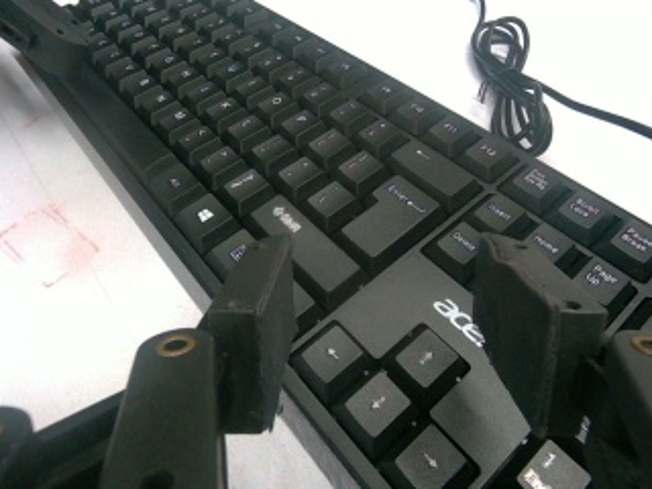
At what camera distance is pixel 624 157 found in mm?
194

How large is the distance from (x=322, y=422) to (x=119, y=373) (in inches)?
2.92

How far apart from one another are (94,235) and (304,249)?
3.84 inches

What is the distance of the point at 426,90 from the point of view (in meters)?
0.235

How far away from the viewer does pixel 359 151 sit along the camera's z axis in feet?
0.599

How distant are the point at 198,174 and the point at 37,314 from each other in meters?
0.079

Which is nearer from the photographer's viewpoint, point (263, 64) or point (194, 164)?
point (194, 164)

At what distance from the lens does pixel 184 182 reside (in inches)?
6.94

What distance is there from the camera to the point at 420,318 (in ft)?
0.442

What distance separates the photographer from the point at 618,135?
8.00 inches

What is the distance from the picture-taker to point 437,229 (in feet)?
0.503

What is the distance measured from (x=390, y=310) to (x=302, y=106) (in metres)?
0.110

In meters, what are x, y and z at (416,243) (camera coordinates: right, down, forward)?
(0.031, 0.000, 0.152)

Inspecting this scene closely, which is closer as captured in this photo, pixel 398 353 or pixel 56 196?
pixel 398 353

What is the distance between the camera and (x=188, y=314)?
0.162 metres

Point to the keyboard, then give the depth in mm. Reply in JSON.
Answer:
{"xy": [322, 153], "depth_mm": 176}

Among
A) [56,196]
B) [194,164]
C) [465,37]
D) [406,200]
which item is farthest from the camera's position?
[465,37]

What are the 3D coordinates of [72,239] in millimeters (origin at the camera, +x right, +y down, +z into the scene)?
(-105, -2, 188)
